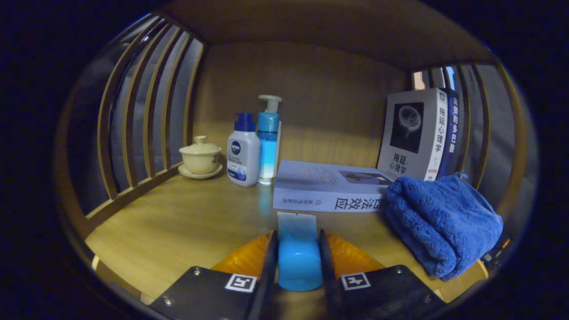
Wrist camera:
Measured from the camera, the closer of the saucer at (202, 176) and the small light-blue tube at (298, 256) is the small light-blue tube.
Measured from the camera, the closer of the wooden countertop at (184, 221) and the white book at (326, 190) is the wooden countertop.
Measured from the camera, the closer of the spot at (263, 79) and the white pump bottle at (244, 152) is the white pump bottle at (244, 152).
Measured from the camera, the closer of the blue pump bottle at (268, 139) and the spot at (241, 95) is the blue pump bottle at (268, 139).
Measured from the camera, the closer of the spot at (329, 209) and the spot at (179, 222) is the spot at (179, 222).
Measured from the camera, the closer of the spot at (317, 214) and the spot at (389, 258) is the spot at (389, 258).
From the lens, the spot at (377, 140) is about 36.1 cm away.
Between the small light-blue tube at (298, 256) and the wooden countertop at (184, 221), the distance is 14.4 cm.
